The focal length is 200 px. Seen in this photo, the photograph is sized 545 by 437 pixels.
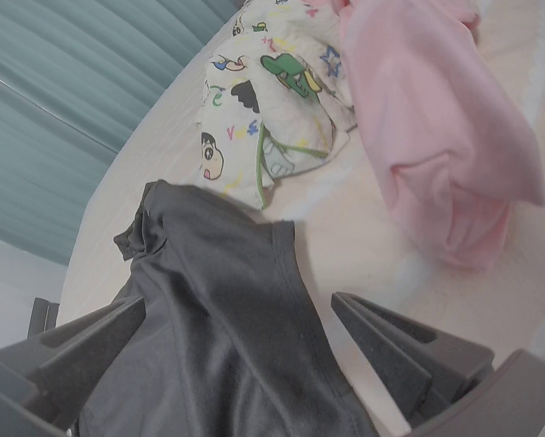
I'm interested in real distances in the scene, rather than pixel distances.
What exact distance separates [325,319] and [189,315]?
0.313 feet

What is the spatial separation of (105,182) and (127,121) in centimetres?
58.9

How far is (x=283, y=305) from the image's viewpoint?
11.4cm

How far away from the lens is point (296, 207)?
0.14 metres

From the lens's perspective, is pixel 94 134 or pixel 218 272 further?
pixel 94 134

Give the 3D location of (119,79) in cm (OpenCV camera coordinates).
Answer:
(-94.0, -87.5, 86.8)

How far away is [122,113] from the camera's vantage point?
1.02 meters

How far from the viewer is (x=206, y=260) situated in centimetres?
13.7

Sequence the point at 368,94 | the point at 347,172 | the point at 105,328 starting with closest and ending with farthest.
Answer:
the point at 105,328, the point at 368,94, the point at 347,172

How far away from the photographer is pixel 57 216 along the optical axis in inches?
48.03

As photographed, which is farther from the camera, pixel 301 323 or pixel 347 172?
pixel 347 172

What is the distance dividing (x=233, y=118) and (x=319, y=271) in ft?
0.42

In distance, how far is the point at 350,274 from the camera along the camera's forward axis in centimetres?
10.9

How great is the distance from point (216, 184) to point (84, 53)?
4.889 feet

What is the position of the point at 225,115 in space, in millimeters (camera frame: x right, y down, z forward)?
(-37, -85, 153)

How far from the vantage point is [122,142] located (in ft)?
3.77

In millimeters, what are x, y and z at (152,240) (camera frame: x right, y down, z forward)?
(-136, 28, 208)

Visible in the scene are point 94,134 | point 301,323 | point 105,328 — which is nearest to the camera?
point 105,328

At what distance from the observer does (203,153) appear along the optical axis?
16.6 centimetres

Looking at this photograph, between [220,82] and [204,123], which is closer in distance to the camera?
[204,123]

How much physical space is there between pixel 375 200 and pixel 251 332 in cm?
10.3

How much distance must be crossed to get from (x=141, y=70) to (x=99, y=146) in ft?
2.09

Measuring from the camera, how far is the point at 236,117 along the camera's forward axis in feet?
0.48
